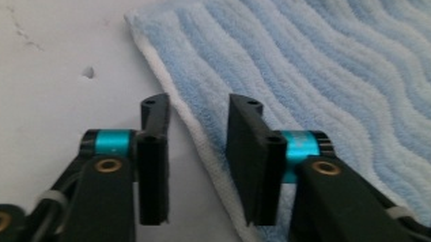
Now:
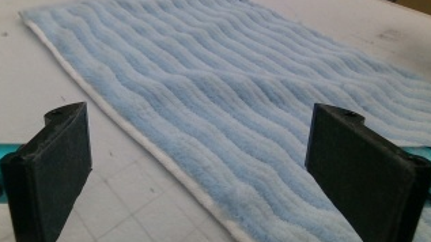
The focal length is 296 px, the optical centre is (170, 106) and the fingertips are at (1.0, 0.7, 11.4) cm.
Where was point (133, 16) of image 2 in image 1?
[334, 30]
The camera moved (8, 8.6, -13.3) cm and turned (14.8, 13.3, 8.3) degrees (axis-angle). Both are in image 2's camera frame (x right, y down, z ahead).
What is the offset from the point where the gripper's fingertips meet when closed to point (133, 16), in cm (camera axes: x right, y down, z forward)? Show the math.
Same point in image 1: (334, 30)
Lens distortion: small
Corrected for the turn = (334, 30) rotated by (-14.8, -13.3, -8.3) degrees = (243, 96)
Disparity in x = 243 - 133 = 110 px
Pixels from centre = 243 - 170 = 73 px
Depth = (focal length × move right - pixels from centre × move ahead) / disparity = (296 × 8 - 73 × (-13.3)) / 110 = (2368 - (-970.9)) / 110 = 3338.9 / 110 = 30.4 cm
Right of the camera = (x - centre x) × depth / focal length = (133 - 170) × 30.4 / 296 = -3.8 cm
Down from the camera = (y - centre y) × depth / focal length = (16 - 106) × 30.4 / 296 = -9.2 cm
Offset = (right, down, depth) - fingertips = (-3.8, -9.2, 30.4) - (1.0, 0.7, 11.4) = (-4.8, -9.9, 19.0) cm
If I closed now, would that point be between the fingertips? no
